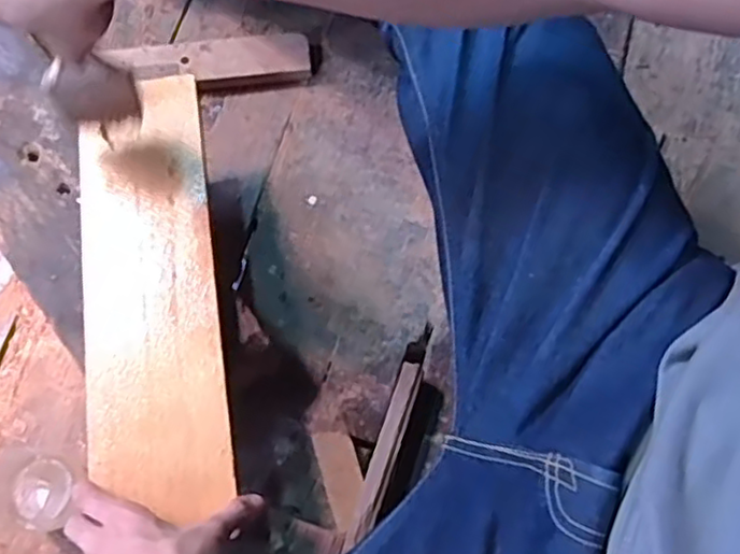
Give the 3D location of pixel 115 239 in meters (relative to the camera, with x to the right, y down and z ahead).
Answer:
(-0.209, -0.031, 0.581)

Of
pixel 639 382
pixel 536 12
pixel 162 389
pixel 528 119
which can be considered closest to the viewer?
pixel 536 12

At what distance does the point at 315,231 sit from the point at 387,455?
235mm

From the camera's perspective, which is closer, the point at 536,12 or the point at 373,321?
the point at 536,12

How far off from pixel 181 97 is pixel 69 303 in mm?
201

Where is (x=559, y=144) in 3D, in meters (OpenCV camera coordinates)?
(0.123, -0.086, 0.467)

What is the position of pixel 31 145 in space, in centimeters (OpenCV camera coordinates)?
(-30.8, -11.9, 63.9)

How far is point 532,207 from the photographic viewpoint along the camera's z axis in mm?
466

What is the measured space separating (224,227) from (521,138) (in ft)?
1.11

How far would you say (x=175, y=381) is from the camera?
0.54m

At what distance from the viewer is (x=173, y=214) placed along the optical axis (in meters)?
0.58

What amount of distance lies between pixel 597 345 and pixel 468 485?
4.63 inches

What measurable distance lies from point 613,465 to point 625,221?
155mm

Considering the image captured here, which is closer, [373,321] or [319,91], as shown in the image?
[373,321]

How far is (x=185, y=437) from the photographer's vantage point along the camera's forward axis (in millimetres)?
526

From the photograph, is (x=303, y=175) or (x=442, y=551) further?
(x=303, y=175)

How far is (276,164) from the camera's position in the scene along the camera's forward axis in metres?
0.73

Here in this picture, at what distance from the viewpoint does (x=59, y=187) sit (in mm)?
624

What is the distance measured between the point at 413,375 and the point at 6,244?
36.8cm

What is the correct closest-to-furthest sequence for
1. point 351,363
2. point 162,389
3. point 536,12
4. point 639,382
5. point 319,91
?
point 536,12, point 639,382, point 162,389, point 351,363, point 319,91

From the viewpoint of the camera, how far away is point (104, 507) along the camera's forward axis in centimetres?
47.9

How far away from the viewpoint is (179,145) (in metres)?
0.60

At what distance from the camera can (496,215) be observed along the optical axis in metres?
0.47
